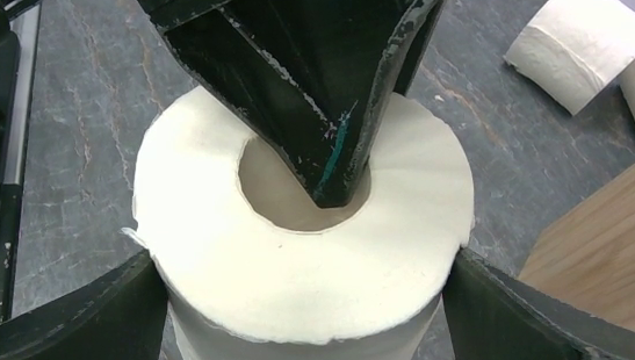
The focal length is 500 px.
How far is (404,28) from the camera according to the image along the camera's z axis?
0.357 ft

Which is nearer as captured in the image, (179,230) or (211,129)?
(179,230)

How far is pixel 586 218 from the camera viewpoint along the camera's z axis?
0.385m

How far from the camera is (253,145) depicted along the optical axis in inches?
6.05

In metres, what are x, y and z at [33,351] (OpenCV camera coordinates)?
(-0.043, 0.026, 0.073)

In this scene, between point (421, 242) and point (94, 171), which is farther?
point (94, 171)

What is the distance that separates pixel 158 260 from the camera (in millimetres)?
126

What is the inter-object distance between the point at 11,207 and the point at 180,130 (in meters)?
0.265

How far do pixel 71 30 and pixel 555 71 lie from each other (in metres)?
0.479

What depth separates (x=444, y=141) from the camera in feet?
0.510

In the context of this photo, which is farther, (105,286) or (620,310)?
(620,310)

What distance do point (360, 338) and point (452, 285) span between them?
0.035 metres

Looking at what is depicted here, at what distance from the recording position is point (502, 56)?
1.971ft

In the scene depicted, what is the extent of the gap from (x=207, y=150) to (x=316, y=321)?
61 mm

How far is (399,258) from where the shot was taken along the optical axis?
12.8cm

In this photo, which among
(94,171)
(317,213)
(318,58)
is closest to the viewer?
(318,58)

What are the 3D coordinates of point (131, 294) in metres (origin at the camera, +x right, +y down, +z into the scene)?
(-0.042, 0.026, 0.112)

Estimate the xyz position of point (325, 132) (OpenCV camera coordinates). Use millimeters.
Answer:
(2, -13, 143)

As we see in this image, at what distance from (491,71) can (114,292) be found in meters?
0.553

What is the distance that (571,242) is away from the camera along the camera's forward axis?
14.95 inches

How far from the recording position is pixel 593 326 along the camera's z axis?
0.280 ft

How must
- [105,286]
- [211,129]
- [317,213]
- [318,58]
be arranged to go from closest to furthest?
[105,286] → [318,58] → [211,129] → [317,213]

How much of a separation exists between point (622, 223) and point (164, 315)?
0.996ft
